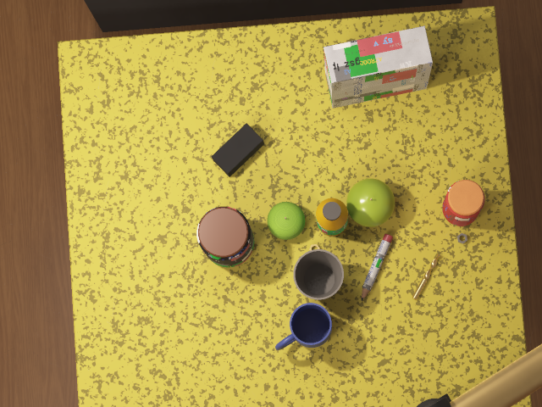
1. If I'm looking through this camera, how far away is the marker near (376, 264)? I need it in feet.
9.9 feet
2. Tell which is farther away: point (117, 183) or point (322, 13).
point (322, 13)
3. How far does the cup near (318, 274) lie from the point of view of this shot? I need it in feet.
10.0 feet
